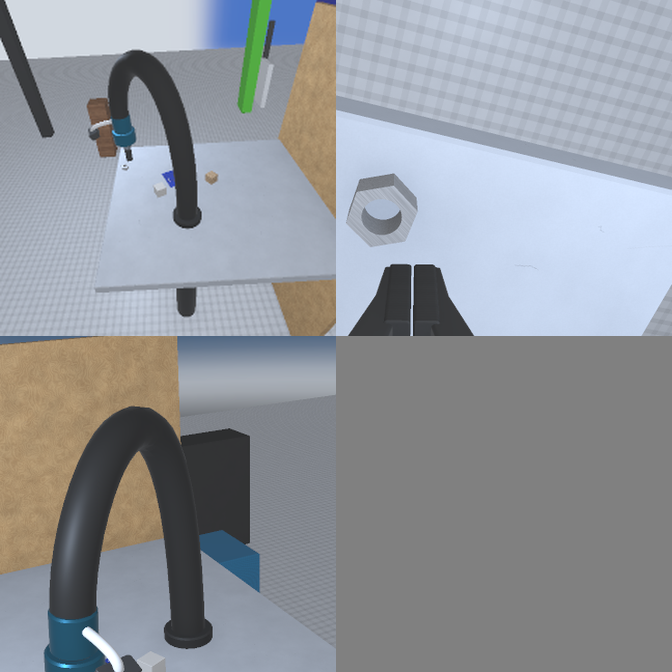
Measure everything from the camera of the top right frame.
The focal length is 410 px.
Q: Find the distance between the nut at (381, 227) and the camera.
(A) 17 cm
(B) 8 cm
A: A
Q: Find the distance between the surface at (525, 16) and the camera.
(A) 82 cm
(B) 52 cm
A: A
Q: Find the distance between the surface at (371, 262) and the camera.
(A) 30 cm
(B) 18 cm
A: B
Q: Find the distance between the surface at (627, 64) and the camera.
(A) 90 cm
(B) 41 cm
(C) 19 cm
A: A
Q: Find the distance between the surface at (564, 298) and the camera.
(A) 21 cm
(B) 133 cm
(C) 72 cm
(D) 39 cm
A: A
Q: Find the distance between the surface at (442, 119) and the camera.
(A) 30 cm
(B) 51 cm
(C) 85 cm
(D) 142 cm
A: C
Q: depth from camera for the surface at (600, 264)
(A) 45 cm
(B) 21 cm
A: B
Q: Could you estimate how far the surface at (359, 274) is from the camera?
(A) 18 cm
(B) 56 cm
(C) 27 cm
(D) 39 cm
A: A
